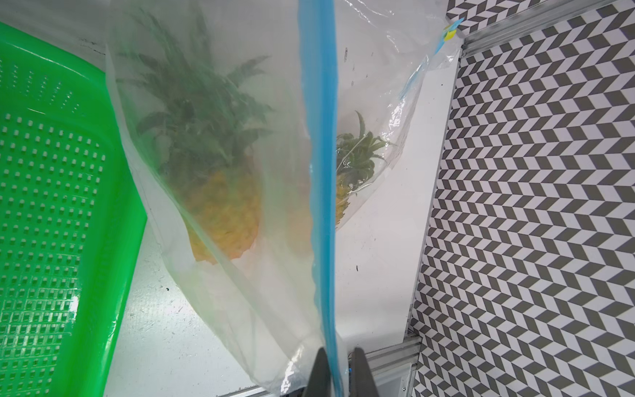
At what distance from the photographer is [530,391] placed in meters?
0.444

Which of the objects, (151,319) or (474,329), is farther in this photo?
(474,329)

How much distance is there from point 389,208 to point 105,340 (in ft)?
1.587

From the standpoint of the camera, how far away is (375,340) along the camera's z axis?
559 mm

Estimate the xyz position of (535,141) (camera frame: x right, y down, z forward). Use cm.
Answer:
(44.8, -10.9, 49.3)

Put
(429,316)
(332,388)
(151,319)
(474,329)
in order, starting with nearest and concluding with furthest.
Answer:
(332,388) → (151,319) → (474,329) → (429,316)

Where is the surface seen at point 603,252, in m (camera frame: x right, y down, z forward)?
(0.487, 0.085, 0.390)

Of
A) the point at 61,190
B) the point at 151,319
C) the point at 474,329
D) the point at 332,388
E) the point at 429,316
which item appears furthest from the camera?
the point at 429,316

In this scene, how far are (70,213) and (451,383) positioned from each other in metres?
0.799

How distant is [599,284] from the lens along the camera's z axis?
38.8 cm

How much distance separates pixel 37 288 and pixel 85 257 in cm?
4.7

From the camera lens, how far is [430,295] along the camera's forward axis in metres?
0.649

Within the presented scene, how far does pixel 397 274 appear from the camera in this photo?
578mm

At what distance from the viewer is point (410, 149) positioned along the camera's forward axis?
1.807ft

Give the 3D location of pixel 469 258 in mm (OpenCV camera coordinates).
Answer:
(371, 137, 575)

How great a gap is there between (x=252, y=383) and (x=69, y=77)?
43.3 cm

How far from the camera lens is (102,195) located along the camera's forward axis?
27.6cm

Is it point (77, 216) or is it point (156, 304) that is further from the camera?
point (156, 304)

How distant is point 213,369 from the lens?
0.358 metres

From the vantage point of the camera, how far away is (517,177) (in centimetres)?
51.2

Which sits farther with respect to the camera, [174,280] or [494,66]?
[494,66]

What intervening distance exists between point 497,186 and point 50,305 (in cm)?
76.1

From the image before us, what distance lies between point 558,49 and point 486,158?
8.60 inches
